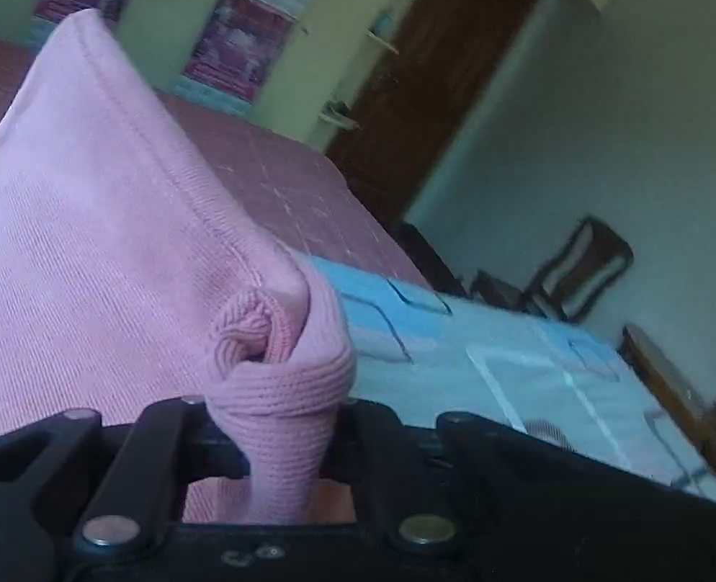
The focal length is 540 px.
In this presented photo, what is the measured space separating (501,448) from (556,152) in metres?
3.238

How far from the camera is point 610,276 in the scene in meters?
2.498

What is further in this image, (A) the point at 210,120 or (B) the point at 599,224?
(B) the point at 599,224

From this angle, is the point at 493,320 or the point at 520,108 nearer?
the point at 493,320

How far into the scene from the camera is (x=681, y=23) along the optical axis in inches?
92.48

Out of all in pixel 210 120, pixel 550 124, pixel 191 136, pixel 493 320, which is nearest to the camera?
pixel 493 320

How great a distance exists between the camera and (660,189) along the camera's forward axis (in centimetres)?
238.2

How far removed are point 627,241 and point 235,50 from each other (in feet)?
6.985

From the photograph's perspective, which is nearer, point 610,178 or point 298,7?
point 298,7

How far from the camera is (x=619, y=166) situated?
2.609 m

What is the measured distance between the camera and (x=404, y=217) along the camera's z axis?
3.829 meters

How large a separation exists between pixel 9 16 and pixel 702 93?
335.0cm

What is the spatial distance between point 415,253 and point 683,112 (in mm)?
1902

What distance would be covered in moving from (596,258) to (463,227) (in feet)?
3.568

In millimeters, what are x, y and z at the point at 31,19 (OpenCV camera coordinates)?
(-1373, -1165, 1774)

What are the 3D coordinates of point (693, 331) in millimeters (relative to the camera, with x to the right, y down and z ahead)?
(1544, 212, 2101)

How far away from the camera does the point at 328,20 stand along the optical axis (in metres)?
2.330

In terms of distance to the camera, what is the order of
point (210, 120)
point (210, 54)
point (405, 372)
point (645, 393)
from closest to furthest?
point (405, 372)
point (645, 393)
point (210, 120)
point (210, 54)

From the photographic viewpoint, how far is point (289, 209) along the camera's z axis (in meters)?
1.401

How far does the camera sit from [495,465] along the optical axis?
0.081 meters

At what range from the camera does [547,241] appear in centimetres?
291.6

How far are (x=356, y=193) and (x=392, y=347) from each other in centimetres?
300.0

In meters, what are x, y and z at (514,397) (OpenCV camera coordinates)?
(0.199, 0.134, 0.649)
